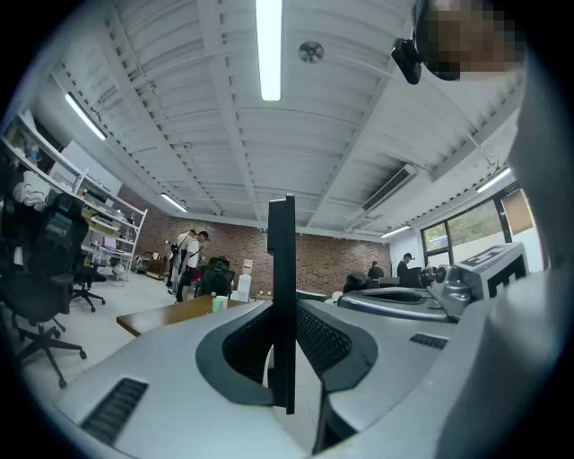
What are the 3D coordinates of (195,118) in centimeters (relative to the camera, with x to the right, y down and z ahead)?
(-140.0, -163.1, 148.7)

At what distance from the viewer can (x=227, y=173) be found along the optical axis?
2.592 meters

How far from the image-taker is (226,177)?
8.828ft

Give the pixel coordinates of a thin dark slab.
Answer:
(281,251)

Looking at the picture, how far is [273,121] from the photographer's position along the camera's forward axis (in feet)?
5.257

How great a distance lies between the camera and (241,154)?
6.629 feet

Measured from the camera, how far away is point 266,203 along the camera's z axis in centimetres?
350.7

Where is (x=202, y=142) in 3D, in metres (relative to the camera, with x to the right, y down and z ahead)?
(-1.477, -1.444, 1.904)

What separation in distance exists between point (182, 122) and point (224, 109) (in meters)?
0.892

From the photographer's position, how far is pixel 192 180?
9.178 ft

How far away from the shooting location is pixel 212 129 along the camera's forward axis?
1.683 meters

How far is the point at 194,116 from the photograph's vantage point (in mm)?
1455

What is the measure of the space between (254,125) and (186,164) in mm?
1823
